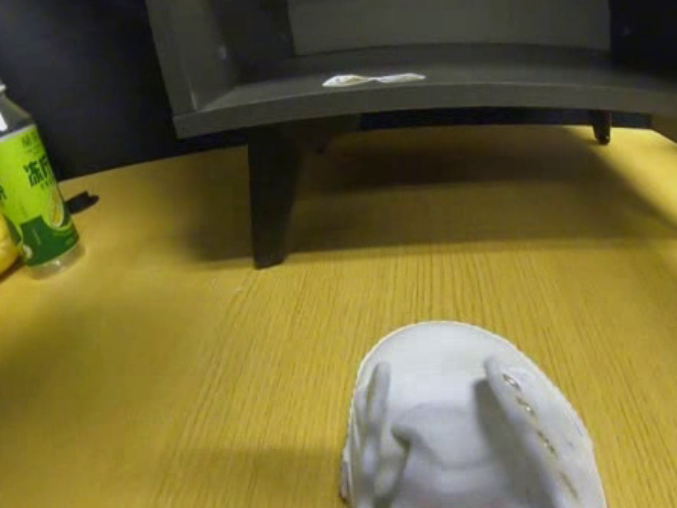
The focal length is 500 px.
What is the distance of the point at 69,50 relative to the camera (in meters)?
0.552

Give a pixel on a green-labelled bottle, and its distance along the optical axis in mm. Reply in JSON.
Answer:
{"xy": [22, 178], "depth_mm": 353}

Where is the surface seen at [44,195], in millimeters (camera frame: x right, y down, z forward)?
(-254, -69, 380)

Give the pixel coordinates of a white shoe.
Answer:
(467, 482)

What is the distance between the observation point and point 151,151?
660mm

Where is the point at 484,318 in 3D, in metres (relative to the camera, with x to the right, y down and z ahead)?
(0.082, 0.040, 0.268)

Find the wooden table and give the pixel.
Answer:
(81, 467)

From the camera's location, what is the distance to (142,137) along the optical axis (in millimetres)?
639

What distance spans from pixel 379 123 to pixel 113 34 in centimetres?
38.9

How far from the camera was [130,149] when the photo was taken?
647 millimetres

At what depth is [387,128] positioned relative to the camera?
65.4 cm

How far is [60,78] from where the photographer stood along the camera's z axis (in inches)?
22.55

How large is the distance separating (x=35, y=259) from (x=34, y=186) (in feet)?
0.254

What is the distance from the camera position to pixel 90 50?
556 mm

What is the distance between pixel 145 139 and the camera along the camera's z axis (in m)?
0.640

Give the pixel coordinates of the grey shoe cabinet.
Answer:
[444,85]
